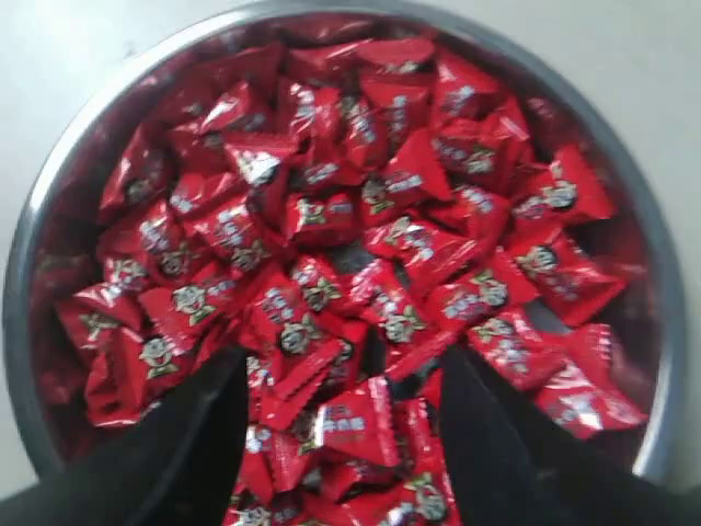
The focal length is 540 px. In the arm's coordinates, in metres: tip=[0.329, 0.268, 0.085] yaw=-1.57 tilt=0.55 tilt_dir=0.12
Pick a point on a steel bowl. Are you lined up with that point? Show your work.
Steel bowl: pixel (52, 265)
Where the gripper would land: (358, 367)
Gap right in the picture ≈ -0.112 m
Gap up in the picture ≈ 0.035 m
Picture right, in the arm's axes = (cos(yaw), sin(yaw)) = (cos(-1.57), sin(-1.57)) = (0.001, -1.000)
Picture up, in the arm's axes = (-sin(yaw), cos(yaw)) = (1.000, 0.001)
Move = gap right * picture right + gap up * picture up = -0.112 * (0.001, -1.000) + 0.035 * (1.000, 0.001) = (0.035, 0.112) m
Goal = tip + move = (0.329, 0.268) + (0.035, 0.112) = (0.364, 0.380) m
Length of the move = sqrt(0.035^2 + 0.112^2) = 0.117 m
Lined up (within 0.02 m)? 0.117 >= 0.02, so no
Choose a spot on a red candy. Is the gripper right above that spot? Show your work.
Red candy: pixel (575, 287)
Where the gripper would land: (358, 367)
Gap right in the picture ≈ 0.080 m
Gap up in the picture ≈ 0.030 m
Picture right, in the arm's axes = (cos(yaw), sin(yaw)) = (cos(-1.57), sin(-1.57)) = (0.001, -1.000)
Picture up, in the arm's axes = (-sin(yaw), cos(yaw)) = (1.000, 0.001)
Move = gap right * picture right + gap up * picture up = 0.080 * (0.001, -1.000) + 0.030 * (1.000, 0.001) = (0.030, -0.080) m
Goal = tip + move = (0.329, 0.268) + (0.030, -0.080) = (0.359, 0.188) m
Length of the move = sqrt(0.030^2 + (-0.080)^2) = 0.085 m
Lined up (within 0.02 m)? 0.085 >= 0.02, so no
